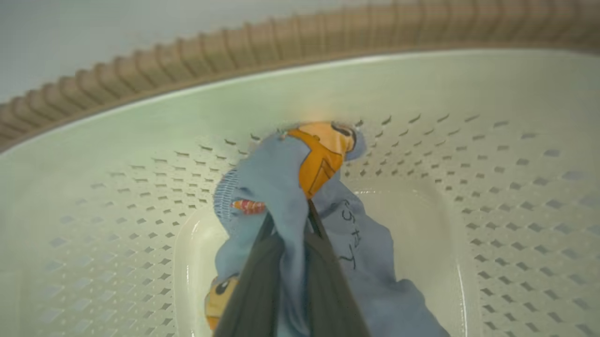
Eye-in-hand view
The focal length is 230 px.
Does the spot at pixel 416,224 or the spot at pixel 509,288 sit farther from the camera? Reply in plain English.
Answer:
The spot at pixel 416,224, I'd say.
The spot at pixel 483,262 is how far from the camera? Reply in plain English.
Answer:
Approximately 147 mm.
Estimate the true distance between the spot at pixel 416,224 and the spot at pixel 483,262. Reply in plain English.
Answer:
Just about 48 mm.
